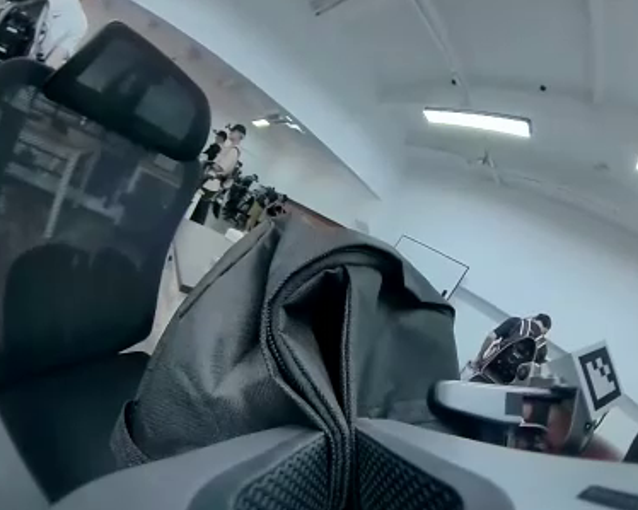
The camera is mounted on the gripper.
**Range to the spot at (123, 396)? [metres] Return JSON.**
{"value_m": 0.47}

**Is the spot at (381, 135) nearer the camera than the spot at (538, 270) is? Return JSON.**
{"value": false}

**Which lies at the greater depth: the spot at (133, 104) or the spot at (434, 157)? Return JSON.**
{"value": "spot at (434, 157)"}

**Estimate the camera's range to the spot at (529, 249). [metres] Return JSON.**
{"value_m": 2.64}

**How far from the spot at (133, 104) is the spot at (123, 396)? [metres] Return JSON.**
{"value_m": 0.63}

